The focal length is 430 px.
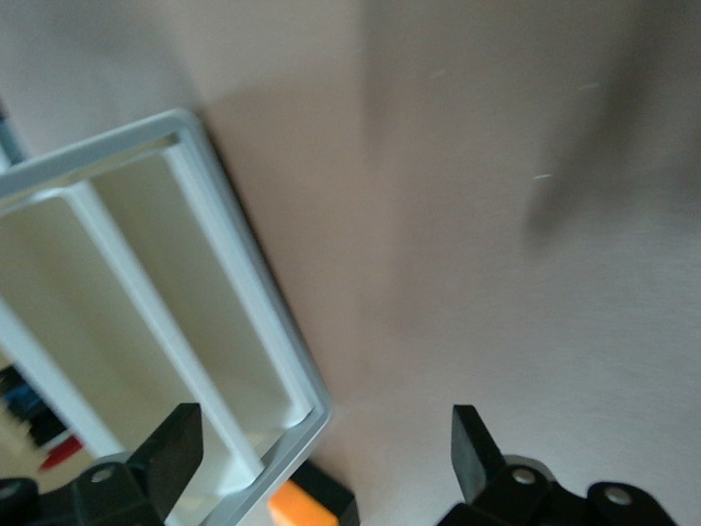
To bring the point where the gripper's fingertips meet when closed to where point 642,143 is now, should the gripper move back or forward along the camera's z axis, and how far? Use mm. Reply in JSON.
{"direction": "back", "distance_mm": 23}

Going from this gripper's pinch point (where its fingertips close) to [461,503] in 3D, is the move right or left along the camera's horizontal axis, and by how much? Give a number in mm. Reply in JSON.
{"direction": "right", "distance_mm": 33}

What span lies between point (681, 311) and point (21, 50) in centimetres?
59.1

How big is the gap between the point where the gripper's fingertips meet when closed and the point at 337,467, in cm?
32.3

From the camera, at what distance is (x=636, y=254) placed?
0.523ft

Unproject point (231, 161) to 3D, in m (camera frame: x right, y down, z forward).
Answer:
(-0.086, -0.074, 0.297)

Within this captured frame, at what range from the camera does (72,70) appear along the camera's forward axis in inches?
15.05

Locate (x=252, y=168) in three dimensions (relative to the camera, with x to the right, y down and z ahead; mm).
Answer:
(-68, -67, 285)

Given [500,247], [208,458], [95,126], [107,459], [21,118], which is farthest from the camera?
[21,118]

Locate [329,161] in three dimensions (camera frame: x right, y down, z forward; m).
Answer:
(-0.014, -0.059, 0.237)

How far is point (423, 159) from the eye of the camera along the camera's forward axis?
0.198 m

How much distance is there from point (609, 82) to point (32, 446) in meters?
0.389

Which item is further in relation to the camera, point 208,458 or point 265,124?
point 208,458

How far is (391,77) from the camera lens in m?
0.187

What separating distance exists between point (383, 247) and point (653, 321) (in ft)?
0.432

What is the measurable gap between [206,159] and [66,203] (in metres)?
0.090

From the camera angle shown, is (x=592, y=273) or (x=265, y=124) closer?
(x=592, y=273)

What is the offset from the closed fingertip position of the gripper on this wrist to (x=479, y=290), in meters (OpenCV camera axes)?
(0.074, -0.050, 0.052)

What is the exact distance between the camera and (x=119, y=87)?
344 millimetres

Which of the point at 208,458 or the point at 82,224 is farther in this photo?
the point at 208,458

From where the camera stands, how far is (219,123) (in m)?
0.284

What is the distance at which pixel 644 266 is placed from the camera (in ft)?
0.524

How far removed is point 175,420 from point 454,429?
0.094m

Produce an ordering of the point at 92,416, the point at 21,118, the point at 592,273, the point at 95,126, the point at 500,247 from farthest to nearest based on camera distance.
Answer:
the point at 21,118, the point at 95,126, the point at 92,416, the point at 500,247, the point at 592,273

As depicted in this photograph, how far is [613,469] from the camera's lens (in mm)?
218

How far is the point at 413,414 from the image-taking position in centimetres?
31.1

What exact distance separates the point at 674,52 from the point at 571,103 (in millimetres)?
30
